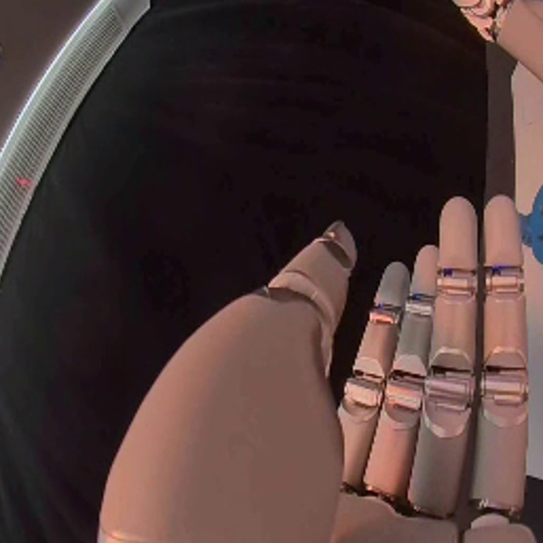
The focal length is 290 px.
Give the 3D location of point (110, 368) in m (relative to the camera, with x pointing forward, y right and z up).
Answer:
(0.648, -0.412, -0.182)

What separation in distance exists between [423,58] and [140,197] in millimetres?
868

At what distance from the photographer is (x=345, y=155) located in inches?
25.78

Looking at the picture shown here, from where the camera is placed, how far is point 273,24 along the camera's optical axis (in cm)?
86.6

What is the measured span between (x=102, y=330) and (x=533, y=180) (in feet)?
2.846

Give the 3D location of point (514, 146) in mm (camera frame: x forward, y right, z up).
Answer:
(235, 260, 122)

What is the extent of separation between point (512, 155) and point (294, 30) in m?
0.815

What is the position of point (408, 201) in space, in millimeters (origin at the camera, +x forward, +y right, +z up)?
(585, 300, 132)

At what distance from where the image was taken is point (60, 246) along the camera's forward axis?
2.709 feet

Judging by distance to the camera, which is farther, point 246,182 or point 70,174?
point 70,174

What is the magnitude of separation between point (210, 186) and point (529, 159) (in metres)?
0.661

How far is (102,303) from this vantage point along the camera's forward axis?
71.0 cm

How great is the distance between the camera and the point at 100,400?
0.630m

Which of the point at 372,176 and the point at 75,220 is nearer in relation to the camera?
the point at 372,176

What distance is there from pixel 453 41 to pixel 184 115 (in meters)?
0.837

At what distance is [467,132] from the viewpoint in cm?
59.2

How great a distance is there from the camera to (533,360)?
142 millimetres

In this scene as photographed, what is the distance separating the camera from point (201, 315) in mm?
626

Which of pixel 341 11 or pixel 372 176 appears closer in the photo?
pixel 372 176

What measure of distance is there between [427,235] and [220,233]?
46.6cm

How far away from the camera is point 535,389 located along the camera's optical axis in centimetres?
13.0
